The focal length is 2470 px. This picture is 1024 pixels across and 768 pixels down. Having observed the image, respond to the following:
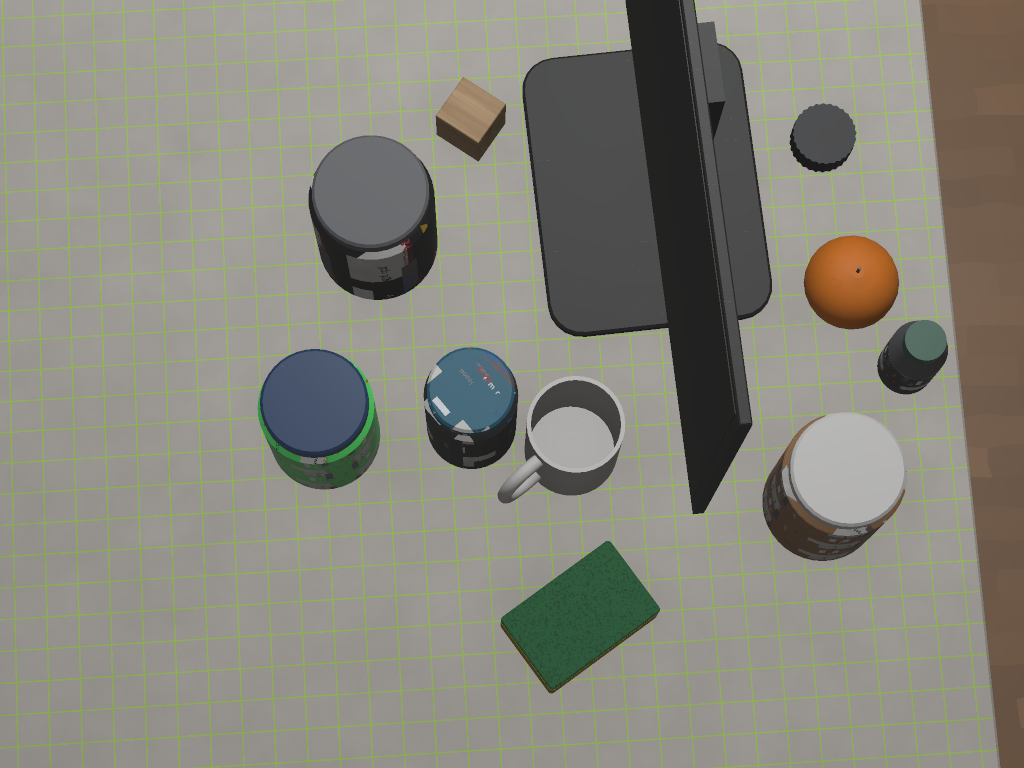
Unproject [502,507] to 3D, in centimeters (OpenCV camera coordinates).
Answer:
(-0.7, 9.2, 183.0)

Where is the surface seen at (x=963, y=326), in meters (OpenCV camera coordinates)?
(0.486, -0.062, 2.659)

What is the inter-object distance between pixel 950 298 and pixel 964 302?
0.812m

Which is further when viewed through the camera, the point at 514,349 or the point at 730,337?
the point at 514,349

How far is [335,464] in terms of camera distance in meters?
1.736

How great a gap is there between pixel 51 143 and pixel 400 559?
1.371 ft

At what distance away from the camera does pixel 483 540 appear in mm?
1824

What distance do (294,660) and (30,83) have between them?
0.490 meters

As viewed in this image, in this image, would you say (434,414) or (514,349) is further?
(514,349)

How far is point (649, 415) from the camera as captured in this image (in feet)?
6.055

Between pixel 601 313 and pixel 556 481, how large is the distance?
0.144 metres

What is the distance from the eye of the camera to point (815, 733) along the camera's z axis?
70.76 inches

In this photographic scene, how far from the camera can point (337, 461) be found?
5.672 ft

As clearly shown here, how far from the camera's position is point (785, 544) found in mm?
1809

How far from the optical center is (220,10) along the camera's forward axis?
1.909 meters

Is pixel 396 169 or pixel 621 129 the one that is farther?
pixel 621 129

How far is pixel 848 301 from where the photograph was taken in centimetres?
180.5

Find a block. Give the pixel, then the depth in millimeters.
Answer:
(470, 119), 1843 millimeters
